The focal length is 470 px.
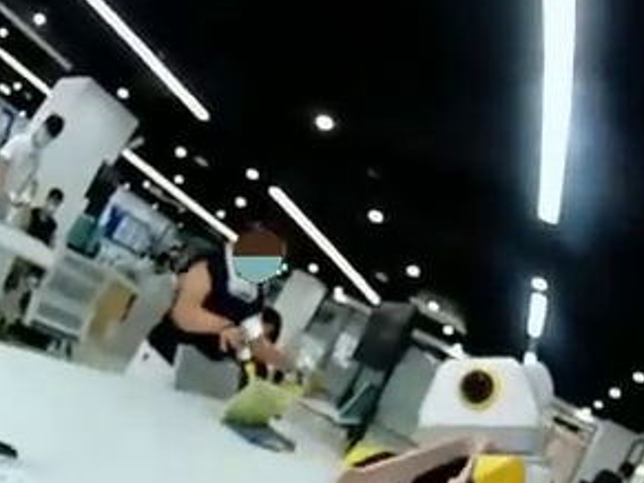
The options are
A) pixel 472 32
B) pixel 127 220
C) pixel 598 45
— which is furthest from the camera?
pixel 127 220

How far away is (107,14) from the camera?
336.2 cm

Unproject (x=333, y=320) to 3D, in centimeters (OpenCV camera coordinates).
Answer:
(12.8, 92.6, 552.2)

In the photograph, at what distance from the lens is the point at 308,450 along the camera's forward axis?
176.9 cm

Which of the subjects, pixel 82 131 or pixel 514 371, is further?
pixel 82 131

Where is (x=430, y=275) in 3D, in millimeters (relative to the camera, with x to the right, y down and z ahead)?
(1244, 384, 5317)

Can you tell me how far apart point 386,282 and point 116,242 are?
3362mm

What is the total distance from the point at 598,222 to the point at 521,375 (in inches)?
127.85

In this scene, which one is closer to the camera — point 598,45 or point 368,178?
point 598,45

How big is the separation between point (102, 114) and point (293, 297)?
337.6cm

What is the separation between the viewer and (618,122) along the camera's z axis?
2.176m

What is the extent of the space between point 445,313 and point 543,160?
314.1 centimetres

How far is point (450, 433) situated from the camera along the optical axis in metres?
0.266

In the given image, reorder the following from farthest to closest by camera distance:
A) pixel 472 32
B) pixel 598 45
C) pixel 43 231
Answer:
pixel 43 231, pixel 472 32, pixel 598 45

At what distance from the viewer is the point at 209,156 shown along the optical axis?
583.3 cm

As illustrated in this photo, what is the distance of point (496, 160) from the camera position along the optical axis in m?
3.271

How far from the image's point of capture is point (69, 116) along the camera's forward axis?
4.916 metres

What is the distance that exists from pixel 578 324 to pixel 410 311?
2.886 meters

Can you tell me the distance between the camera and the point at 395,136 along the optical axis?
147.27 inches

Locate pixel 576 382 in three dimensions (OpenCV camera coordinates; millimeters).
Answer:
(3041, 1600, 4854)

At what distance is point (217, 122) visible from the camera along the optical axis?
4.983 metres

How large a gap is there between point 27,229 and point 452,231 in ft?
13.502

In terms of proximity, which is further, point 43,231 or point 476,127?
point 43,231
